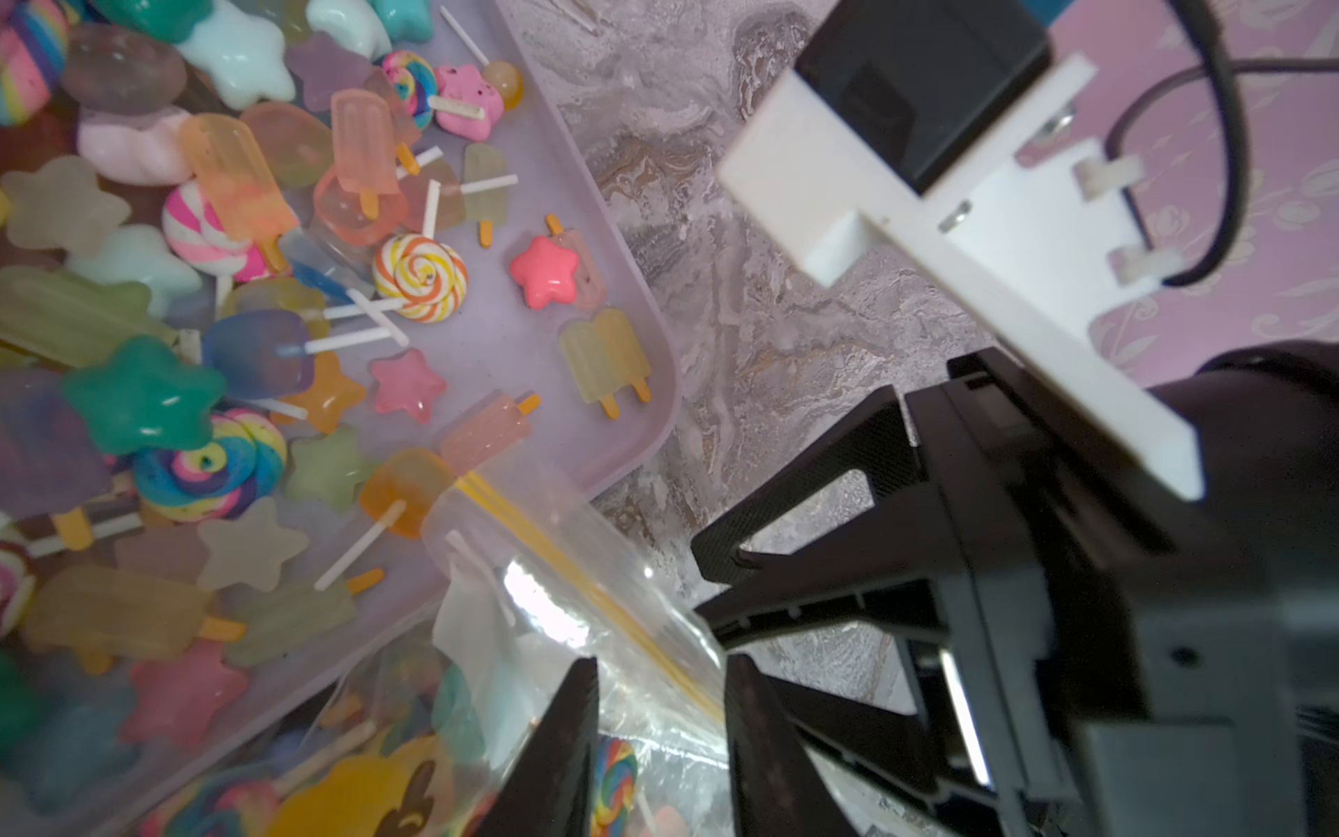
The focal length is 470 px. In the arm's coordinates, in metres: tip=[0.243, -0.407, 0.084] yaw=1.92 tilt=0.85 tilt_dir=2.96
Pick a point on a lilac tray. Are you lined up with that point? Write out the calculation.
Lilac tray: pixel (490, 350)
Where the gripper would land if lowered straight down: (560, 623)
Error right in the picture ≈ -0.028 m
Error up in the picture ≈ 0.084 m
Picture right, in the arm's axes = (cos(yaw), sin(yaw)) = (cos(1.92), sin(1.92)) = (-0.342, 0.940)
Picture up, in the arm's axes = (-sin(yaw), cos(yaw)) = (-0.940, -0.342)
Move = error right × picture right + error up × picture up = -0.028 × (-0.342, 0.940) + 0.084 × (-0.940, -0.342) = (-0.069, -0.055) m
Goal = tip + move = (0.243, -0.407) + (-0.069, -0.055) = (0.174, -0.462) m
Length of the move = √((-0.069)² + (-0.055)²) = 0.088 m
Lined up (within 0.02 m)? 0.088 ≥ 0.02, so no
